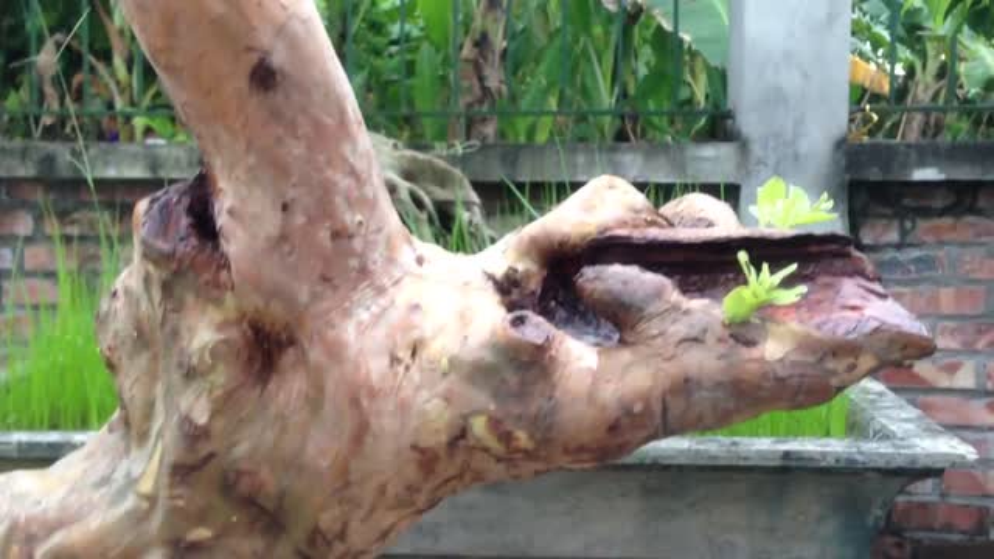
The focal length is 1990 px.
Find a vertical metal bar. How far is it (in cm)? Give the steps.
Location: (952, 69)
Edge pixels: (949, 104), (957, 33)
Span in the image = √((957 - 949)² + (104 - 33)²) = 71 px
Physical span ≈ 16.2 cm
Depth = focal length × physical span / span in the image = 1990 × 16.2 / 71 = 454.1 cm
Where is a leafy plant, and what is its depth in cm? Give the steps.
Location: (789, 205)
Edge pixels: (749, 207), (837, 215)
Span in the image = √((837 - 749)² + (215 - 207)²) = 88 px
Physical span ≈ 9.8 cm
Depth = focal length × physical span / span in the image = 1990 × 9.8 / 88 = 221.6 cm
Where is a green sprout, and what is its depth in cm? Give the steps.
Location: (758, 291)
Edge pixels: (722, 308), (795, 269)
Span in the image = √((795 - 722)² + (308 - 269)²) = 83 px
Physical span ≈ 8.8 cm
Depth = focal length × physical span / span in the image = 1990 × 8.8 / 83 = 211.0 cm
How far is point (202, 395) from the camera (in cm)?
230.9
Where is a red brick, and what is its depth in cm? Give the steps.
Location: (941, 517)
Edge pixels: (890, 513), (988, 520)
Span in the image = √((988 - 890)² + (520 - 513)²) = 98 px
Physical span ≈ 21.6 cm
Depth = focal length × physical span / span in the image = 1990 × 21.6 / 98 = 438.6 cm
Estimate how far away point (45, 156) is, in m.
4.52
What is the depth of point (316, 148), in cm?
224.9
